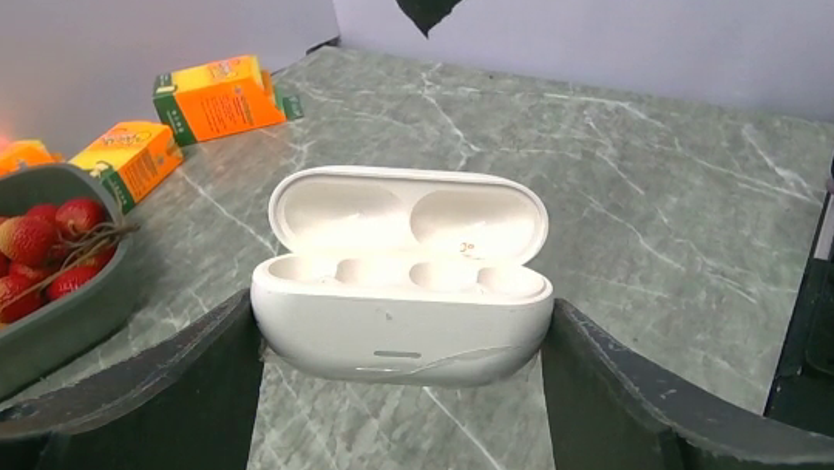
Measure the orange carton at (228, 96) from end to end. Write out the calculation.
Actual span ≈ 13.3 cm
Endpoints: (157, 113), (270, 86)
Span in pixels = √((270 − 157)² + (113 − 86)²) = 116 px
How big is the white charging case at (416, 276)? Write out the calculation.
Actual span ≈ 6.5 cm
Endpoints: (257, 268), (550, 284)
Span in pixels = √((550 − 257)² + (284 − 268)²) = 293 px
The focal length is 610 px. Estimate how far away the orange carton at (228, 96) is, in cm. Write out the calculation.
Depth = focal length × actual span ÷ span in pixels = 610 × 13.3 ÷ 116 = 69.9 cm
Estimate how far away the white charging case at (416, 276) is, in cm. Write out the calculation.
Depth = focal length × actual span ÷ span in pixels = 610 × 6.5 ÷ 293 = 13.5 cm
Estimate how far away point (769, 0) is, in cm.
60.4
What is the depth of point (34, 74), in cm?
65.9
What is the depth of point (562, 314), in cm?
12.8
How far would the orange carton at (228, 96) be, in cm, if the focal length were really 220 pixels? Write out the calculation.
Depth = focal length × actual span ÷ span in pixels = 220 × 13.3 ÷ 116 = 25.2 cm
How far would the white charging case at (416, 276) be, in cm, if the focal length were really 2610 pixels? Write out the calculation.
Depth = focal length × actual span ÷ span in pixels = 2610 × 6.5 ÷ 293 = 57.9 cm
